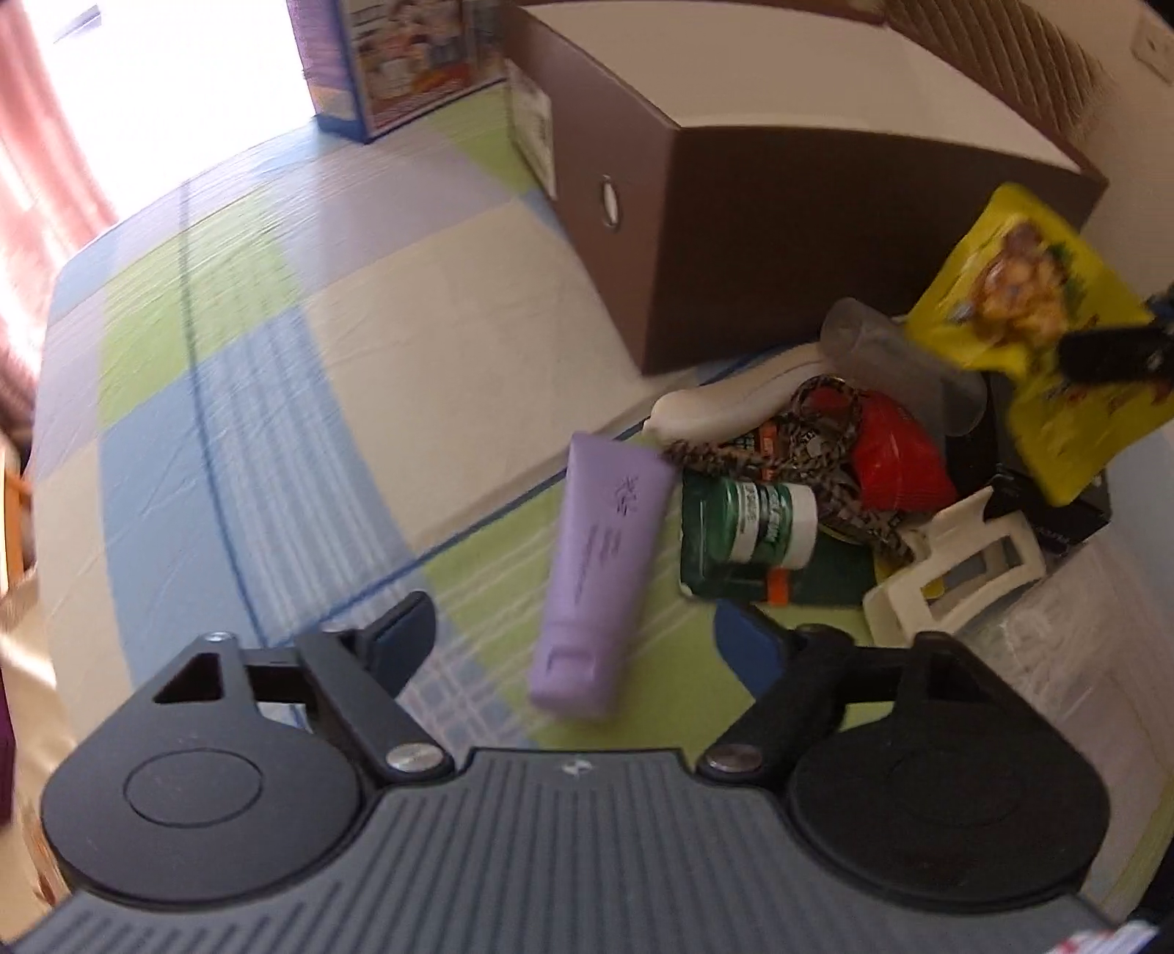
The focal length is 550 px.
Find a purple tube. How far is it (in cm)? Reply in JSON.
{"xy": [617, 485], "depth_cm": 20.4}
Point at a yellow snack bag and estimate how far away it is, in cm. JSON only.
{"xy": [1021, 279], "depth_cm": 13.8}
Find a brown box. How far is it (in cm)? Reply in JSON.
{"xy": [735, 166], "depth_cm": 14.9}
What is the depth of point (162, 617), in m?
0.182
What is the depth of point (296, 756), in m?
0.056
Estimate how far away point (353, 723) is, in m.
0.066
